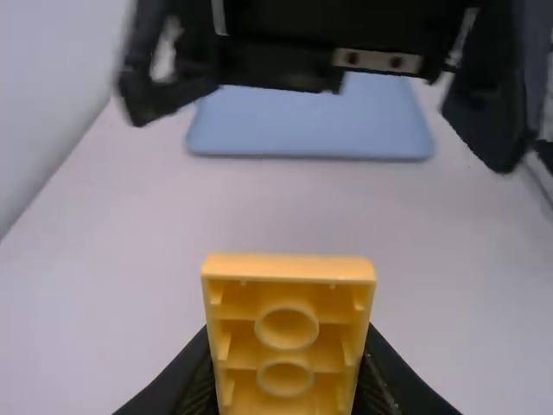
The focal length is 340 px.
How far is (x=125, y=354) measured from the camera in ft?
1.020

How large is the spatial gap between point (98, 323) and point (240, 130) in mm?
345

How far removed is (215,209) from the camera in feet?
1.426

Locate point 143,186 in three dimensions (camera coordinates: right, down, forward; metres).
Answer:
(-0.196, -0.034, 0.467)

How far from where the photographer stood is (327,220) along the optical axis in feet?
1.377

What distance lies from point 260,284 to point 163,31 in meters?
0.081

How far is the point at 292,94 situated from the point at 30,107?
0.407m

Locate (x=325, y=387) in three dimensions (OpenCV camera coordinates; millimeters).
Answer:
(10, 41, 78)

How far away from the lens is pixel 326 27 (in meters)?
0.139

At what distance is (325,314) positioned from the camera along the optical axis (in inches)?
2.56

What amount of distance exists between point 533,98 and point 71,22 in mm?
666

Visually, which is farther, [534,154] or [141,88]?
[534,154]

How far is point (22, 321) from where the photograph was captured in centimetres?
33.5

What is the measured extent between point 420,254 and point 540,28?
32.6 cm

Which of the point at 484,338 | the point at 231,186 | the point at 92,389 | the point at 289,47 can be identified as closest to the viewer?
the point at 289,47

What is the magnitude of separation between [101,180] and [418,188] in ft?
1.456

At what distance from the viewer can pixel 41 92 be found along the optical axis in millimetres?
483

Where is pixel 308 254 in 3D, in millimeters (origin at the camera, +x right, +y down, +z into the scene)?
(28, 50, 385)

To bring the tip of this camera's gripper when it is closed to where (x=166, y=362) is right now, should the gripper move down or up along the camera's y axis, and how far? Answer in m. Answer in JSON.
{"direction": "down", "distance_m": 0.104}

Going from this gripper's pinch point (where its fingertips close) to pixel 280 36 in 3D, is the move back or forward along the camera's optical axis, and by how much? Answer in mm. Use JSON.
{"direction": "forward", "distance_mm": 48}

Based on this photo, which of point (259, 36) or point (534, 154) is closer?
point (259, 36)

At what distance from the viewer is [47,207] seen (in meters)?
0.442

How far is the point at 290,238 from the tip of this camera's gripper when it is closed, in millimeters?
307

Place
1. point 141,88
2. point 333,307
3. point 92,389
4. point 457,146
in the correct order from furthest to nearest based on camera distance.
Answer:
point 457,146 → point 92,389 → point 141,88 → point 333,307

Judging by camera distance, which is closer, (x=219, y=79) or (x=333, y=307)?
(x=333, y=307)

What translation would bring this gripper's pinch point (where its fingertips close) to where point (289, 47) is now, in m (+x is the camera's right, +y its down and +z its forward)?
(0.002, -0.104, 0.048)

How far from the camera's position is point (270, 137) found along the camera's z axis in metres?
0.533
